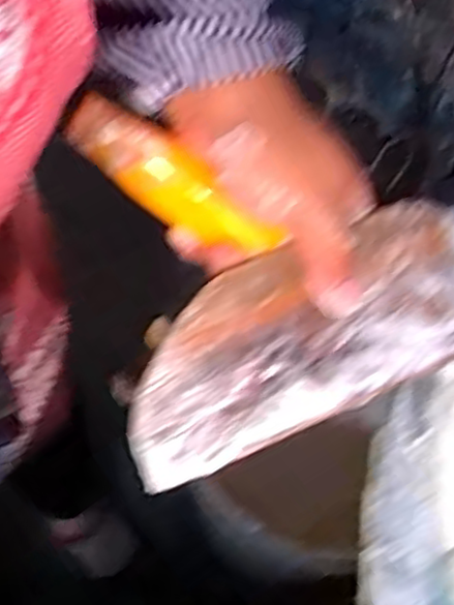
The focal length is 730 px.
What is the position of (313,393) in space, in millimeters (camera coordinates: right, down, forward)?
(37, 39, 316)

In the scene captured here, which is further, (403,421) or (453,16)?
(453,16)

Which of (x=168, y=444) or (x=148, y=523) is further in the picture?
(x=148, y=523)

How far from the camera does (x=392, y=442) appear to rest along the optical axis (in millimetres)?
337

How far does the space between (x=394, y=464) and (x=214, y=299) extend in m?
0.11

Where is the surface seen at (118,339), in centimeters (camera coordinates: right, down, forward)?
(-11.3, 3.8, 75.2)

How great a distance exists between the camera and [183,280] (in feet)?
2.19

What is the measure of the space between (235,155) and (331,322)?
3.24 inches

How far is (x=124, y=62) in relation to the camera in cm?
28.8

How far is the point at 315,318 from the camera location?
315 millimetres

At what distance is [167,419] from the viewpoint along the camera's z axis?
31.2 cm

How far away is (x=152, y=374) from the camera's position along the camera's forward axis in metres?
0.31

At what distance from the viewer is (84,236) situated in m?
0.73

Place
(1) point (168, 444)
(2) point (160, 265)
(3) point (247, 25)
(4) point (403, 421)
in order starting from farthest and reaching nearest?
1. (2) point (160, 265)
2. (4) point (403, 421)
3. (1) point (168, 444)
4. (3) point (247, 25)

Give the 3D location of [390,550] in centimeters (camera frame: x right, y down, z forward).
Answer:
(6.7, 10.2, 31.1)

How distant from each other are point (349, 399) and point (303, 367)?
0.078 feet

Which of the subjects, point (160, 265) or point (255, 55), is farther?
point (160, 265)

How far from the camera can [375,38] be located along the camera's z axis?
1.27 m

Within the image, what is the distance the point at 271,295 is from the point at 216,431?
0.205ft

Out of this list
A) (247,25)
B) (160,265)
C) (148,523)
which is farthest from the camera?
(148,523)

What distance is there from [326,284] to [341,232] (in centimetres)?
2.4

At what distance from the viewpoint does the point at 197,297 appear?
0.31m

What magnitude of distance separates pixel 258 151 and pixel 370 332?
3.83 inches
